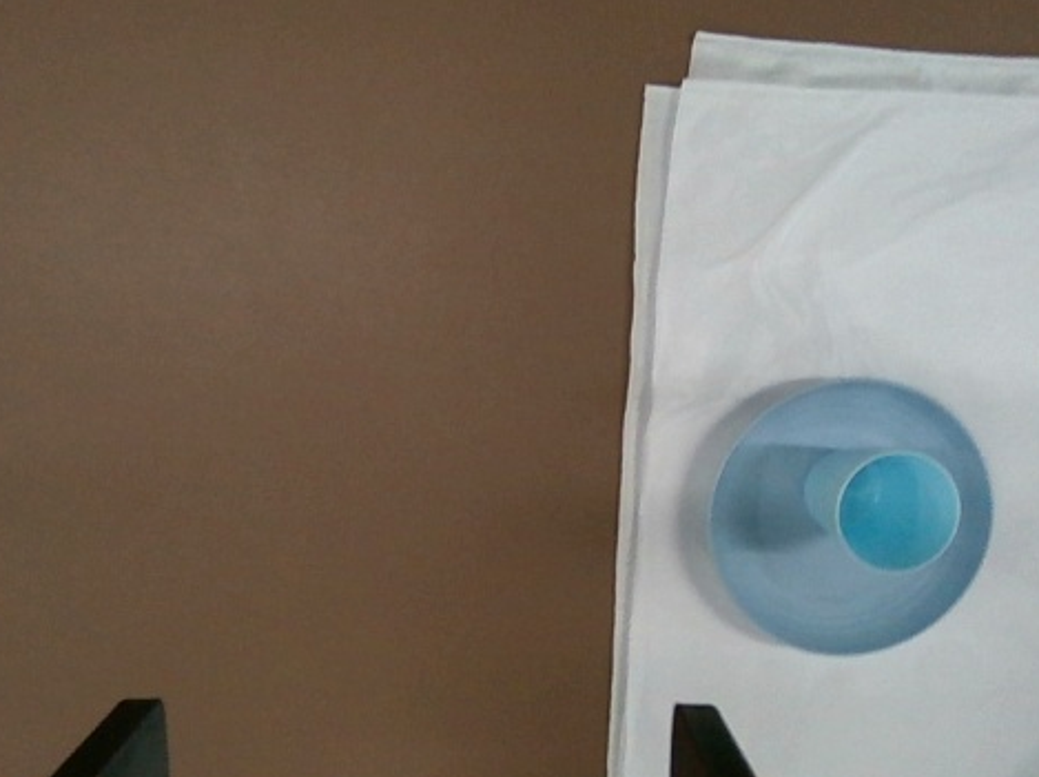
The blue plate is at a depth of 616 millimetres.
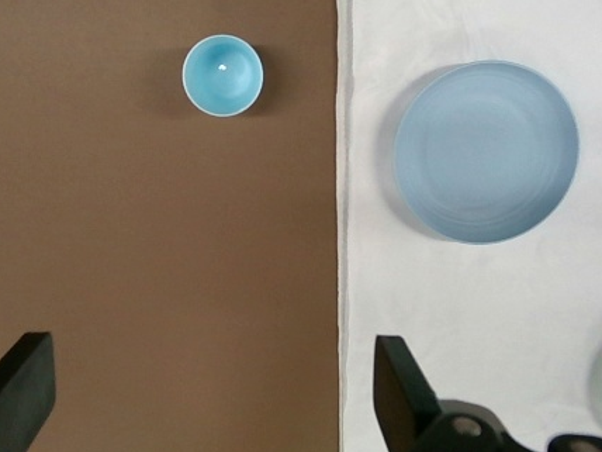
The blue plate at pixel (485, 148) is at a depth of 597 millimetres.
